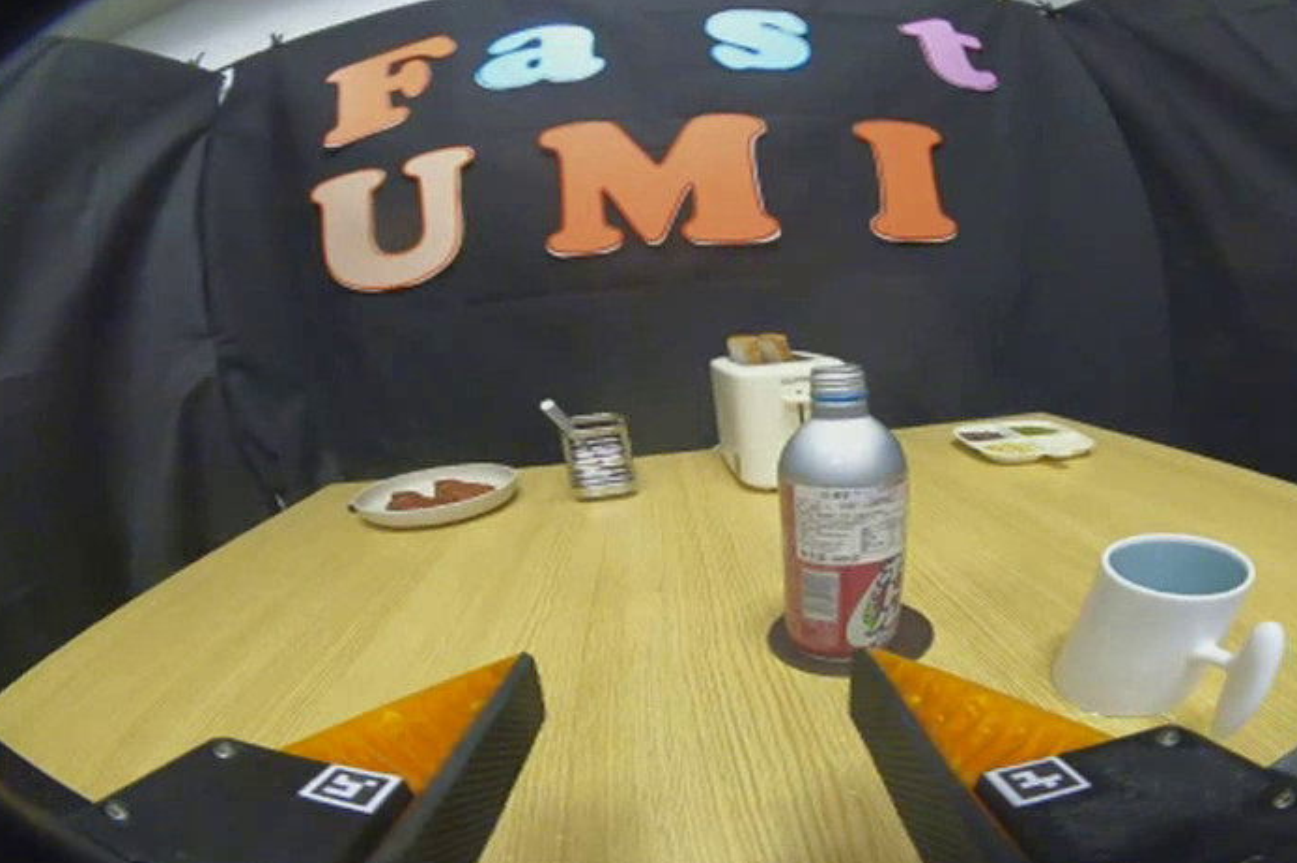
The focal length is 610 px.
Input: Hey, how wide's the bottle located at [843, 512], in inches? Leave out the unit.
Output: 2.3
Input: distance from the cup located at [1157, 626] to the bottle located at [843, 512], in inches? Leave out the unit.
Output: 5.9
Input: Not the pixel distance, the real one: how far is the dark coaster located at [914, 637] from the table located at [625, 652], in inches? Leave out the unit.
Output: 6.3
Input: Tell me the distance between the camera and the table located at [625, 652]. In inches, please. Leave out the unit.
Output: 13.0
